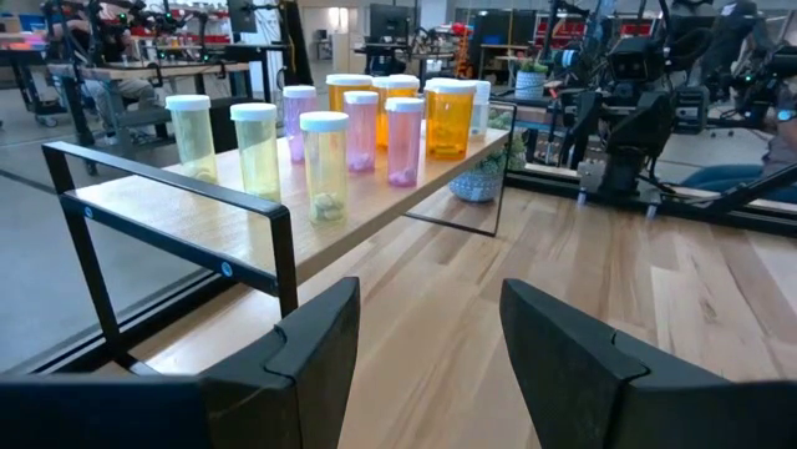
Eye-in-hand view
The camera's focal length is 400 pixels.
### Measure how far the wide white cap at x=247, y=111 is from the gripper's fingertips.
Looks like 18.7 centimetres.

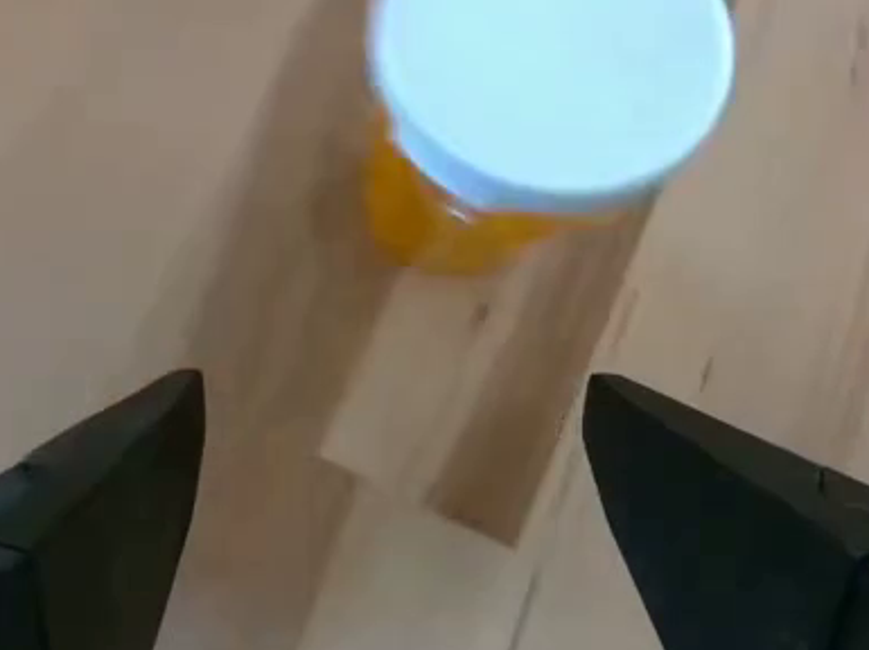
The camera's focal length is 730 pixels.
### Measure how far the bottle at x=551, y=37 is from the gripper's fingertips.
Looks like 5.5 centimetres.

